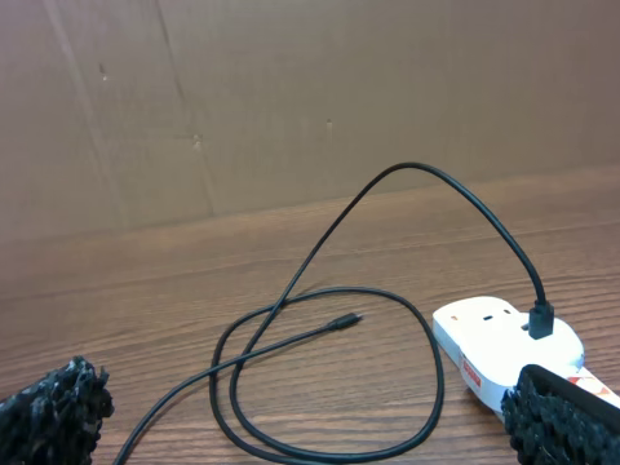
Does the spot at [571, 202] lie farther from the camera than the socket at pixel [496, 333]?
Yes
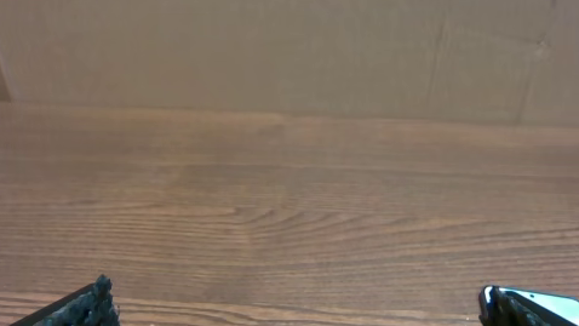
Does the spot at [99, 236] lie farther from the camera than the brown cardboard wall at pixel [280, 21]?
No
